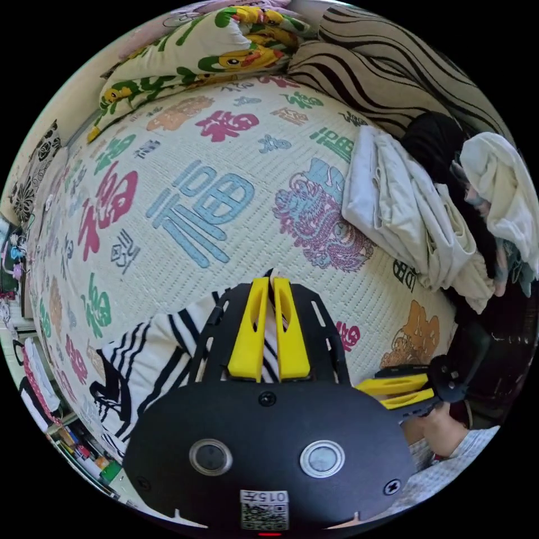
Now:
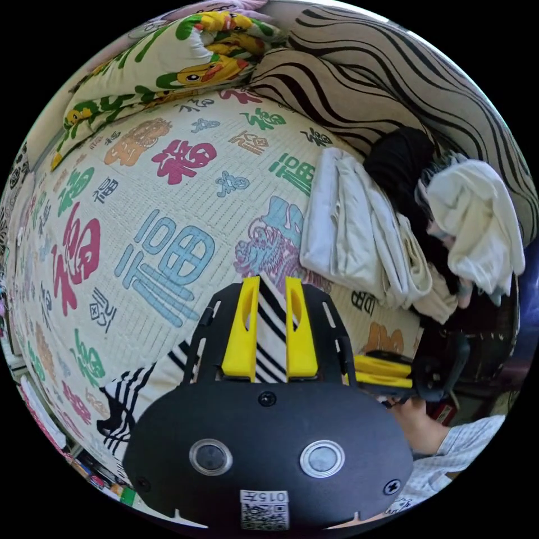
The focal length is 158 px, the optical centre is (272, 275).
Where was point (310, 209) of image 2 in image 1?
[351, 171]
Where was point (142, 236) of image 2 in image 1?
[180, 181]
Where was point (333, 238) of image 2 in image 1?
[375, 198]
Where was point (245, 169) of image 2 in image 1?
[287, 135]
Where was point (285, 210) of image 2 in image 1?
[326, 170]
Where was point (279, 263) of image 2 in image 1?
[320, 214]
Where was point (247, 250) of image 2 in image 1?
[288, 198]
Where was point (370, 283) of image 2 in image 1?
[416, 242]
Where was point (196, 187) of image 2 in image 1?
[239, 145]
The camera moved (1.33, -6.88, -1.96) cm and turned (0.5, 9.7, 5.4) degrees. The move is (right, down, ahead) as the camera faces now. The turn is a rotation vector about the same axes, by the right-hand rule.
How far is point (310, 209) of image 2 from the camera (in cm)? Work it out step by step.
Match in image 1: (351, 171)
Lens distortion: too large to triangulate
Depth: about 24.2 cm
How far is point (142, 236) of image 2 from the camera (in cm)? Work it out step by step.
Match in image 1: (180, 181)
Lens distortion: too large to triangulate
Depth: about 19.0 cm
